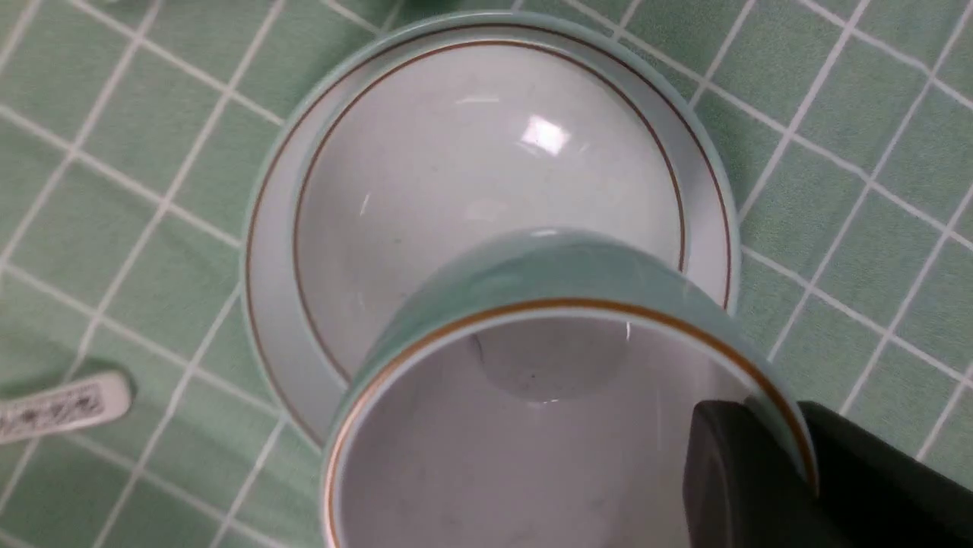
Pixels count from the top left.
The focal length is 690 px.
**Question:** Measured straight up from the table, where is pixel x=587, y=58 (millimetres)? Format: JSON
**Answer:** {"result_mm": 17}

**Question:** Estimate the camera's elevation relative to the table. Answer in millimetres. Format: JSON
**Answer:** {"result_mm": 269}

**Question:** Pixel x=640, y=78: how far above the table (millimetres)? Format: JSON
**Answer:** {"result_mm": 18}

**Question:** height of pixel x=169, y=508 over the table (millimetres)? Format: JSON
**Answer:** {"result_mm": 0}

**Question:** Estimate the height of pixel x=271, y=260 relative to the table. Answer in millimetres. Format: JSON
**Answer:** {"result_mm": 16}

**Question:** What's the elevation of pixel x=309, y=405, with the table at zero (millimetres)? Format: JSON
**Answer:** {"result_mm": 16}

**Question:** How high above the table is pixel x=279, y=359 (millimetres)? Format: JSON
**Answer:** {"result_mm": 16}

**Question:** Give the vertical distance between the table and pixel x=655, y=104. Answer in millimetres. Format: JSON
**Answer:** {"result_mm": 18}

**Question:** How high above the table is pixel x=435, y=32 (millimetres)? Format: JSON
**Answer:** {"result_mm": 18}

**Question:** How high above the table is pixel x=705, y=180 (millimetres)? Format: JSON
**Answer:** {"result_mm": 18}

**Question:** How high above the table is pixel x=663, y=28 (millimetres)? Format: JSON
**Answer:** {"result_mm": 0}

